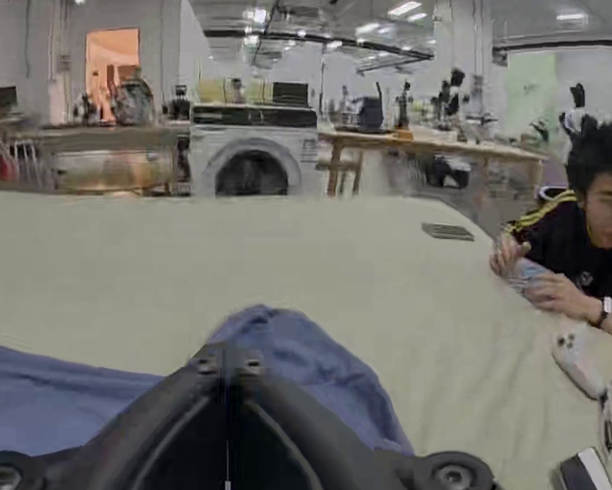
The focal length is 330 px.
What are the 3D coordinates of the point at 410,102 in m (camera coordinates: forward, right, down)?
(6.179, 2.270, -2.805)

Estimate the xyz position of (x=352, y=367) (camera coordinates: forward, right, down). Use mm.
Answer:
(389, 62, 150)

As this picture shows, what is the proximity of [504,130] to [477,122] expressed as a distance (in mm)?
1009

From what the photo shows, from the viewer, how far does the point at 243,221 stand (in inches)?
32.27

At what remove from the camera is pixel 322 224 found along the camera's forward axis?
84.6cm

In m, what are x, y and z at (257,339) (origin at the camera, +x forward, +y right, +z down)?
(0.410, -0.058, 0.122)

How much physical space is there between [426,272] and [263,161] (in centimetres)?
104.7

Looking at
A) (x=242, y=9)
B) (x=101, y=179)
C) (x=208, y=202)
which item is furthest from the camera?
(x=242, y=9)

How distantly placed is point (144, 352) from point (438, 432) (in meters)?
0.360

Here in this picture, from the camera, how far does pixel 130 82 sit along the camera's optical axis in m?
1.405

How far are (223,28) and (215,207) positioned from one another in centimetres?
773.3

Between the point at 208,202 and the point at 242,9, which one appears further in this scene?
the point at 242,9

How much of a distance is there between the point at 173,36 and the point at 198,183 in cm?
541.0

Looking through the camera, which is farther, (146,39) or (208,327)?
(146,39)

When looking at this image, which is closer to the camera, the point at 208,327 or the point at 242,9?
the point at 208,327

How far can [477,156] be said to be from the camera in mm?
1724

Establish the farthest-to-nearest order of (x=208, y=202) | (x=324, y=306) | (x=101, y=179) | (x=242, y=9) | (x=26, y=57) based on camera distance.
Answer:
(x=242, y=9)
(x=26, y=57)
(x=101, y=179)
(x=208, y=202)
(x=324, y=306)

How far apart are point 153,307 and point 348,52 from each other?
28.555 feet

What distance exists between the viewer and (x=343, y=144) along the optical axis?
1540mm

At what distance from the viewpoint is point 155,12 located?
15.143 ft

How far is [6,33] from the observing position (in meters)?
3.091

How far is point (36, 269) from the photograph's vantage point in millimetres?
459

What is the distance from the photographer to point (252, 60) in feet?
23.129
